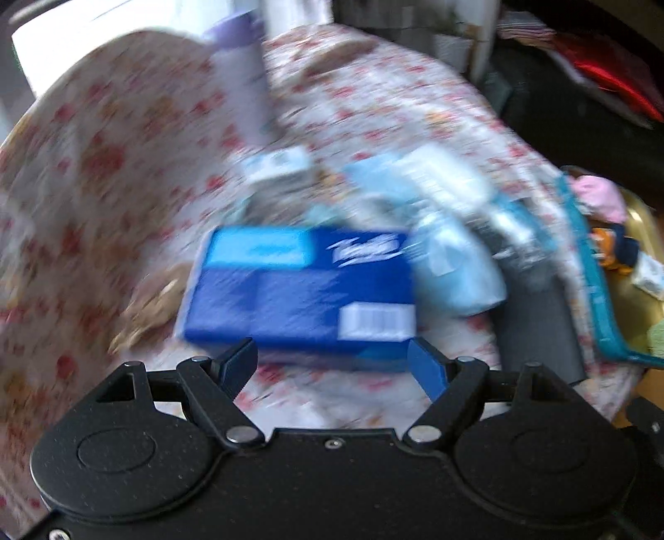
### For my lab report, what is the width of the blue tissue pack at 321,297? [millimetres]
It's about 91 mm across.

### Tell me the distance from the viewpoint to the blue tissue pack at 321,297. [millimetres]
Around 186 mm.

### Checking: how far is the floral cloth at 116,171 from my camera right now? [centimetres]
About 24.8 cm from the camera.

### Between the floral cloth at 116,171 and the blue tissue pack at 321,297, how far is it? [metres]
Close to 0.252 m.

